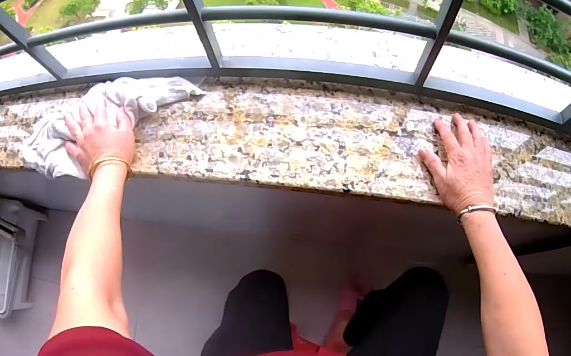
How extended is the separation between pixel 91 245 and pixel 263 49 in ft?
1.314

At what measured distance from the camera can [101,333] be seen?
0.218 metres

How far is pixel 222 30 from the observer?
555 millimetres

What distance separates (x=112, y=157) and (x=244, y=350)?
39.7 centimetres

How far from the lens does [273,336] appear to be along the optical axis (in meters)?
0.605

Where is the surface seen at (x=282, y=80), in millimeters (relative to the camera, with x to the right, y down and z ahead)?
(0, -152, 522)

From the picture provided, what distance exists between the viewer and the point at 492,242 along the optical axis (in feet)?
1.209

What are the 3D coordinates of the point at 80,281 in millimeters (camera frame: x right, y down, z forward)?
(-191, 95, 272)

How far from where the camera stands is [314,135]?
0.493m

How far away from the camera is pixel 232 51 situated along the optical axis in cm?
54.1

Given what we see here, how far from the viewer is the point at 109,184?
0.406 m

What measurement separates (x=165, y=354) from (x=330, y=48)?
1022 millimetres

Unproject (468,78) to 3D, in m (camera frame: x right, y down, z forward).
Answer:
(0.318, -0.176, 0.512)

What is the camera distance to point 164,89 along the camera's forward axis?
511 mm

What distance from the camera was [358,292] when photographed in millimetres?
1003
